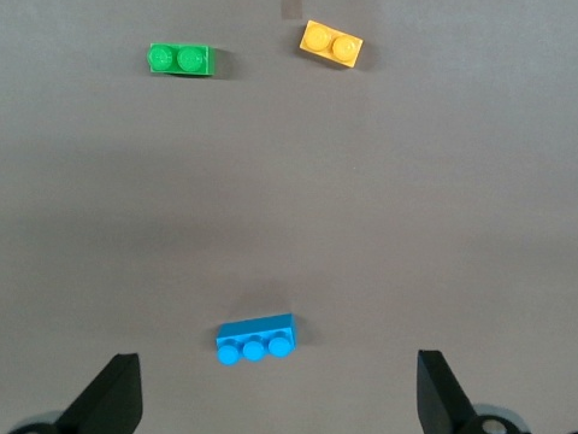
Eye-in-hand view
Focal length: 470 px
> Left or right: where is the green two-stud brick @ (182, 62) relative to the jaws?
left
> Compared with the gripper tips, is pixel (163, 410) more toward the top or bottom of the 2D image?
Bottom
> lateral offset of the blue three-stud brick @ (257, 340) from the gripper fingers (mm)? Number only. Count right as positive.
-56
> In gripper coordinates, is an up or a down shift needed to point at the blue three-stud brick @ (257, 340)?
down
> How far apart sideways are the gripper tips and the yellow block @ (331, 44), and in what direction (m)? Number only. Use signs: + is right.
0.03
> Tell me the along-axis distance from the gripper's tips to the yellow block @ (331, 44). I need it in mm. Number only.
355
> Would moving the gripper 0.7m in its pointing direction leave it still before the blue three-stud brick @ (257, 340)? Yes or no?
No
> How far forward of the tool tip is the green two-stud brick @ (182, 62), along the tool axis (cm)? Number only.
34
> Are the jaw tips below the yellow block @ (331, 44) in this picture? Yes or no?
Yes
